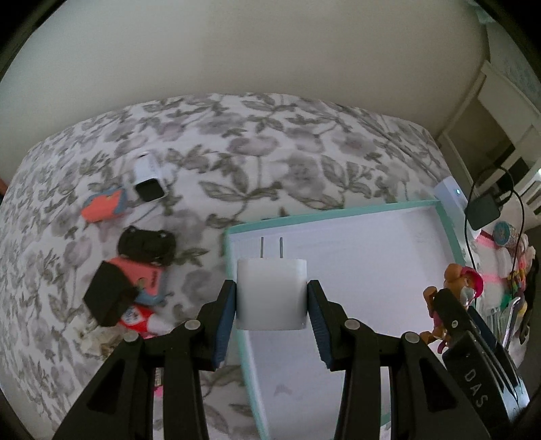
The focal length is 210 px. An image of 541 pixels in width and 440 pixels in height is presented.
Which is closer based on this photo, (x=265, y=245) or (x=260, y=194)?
(x=265, y=245)

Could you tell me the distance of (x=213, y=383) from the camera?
0.15 meters

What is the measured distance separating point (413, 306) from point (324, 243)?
0.13m

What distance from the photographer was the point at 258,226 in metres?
0.19

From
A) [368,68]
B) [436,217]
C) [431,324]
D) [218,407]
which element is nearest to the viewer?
[218,407]

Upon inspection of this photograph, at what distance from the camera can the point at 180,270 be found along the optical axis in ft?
0.64

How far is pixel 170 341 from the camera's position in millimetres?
67

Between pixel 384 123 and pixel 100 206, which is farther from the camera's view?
pixel 384 123

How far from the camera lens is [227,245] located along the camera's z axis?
0.18 metres

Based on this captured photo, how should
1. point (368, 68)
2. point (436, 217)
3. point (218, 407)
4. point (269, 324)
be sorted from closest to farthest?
point (269, 324) < point (218, 407) < point (436, 217) < point (368, 68)

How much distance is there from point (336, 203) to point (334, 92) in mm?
290

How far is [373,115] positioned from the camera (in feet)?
1.08

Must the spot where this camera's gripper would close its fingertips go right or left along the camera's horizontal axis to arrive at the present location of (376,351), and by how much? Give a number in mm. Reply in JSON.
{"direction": "right", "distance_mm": 41}

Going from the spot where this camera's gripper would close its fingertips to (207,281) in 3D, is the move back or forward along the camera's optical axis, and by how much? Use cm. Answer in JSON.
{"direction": "forward", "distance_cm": 6.3}

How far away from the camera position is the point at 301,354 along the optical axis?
6.60 inches

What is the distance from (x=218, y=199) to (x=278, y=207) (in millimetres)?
68

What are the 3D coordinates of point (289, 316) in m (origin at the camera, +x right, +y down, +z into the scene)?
(0.011, 0.048, 0.113)

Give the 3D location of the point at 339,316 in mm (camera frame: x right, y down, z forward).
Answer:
(32, 39, 87)

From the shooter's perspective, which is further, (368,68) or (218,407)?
(368,68)

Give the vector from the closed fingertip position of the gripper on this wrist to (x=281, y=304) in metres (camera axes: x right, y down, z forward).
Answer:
(0.007, 0.006, -0.016)

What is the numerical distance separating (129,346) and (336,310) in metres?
0.10

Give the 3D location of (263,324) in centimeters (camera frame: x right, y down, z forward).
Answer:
(-0.3, 5.2, 11.0)

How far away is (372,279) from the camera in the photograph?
199 mm

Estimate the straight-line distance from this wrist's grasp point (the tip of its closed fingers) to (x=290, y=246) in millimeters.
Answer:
83

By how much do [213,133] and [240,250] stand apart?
0.607ft

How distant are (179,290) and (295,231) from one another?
132 millimetres

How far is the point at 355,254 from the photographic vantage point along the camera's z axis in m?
0.21
